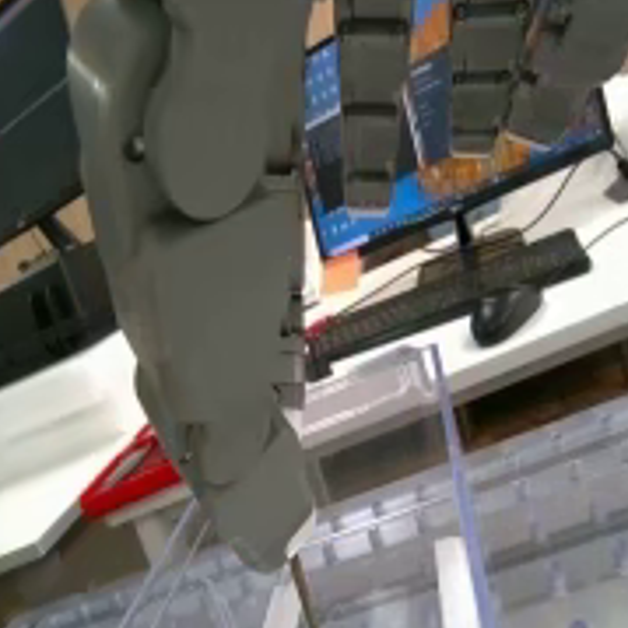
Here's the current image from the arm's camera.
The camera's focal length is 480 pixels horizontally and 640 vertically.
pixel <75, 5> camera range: 277 cm.
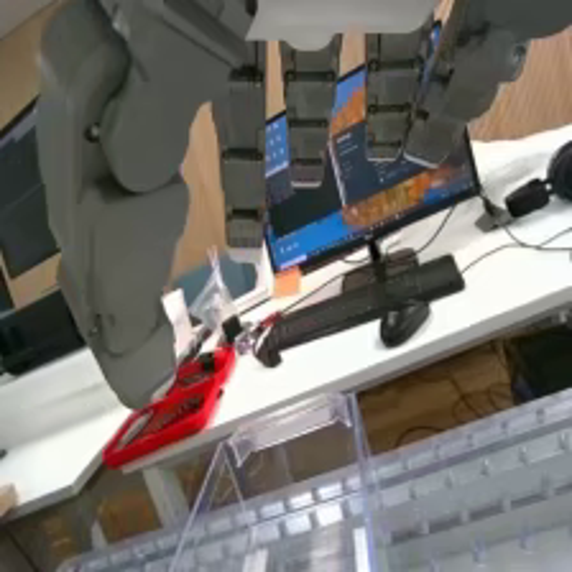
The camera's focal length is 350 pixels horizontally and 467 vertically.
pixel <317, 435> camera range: 27 cm.
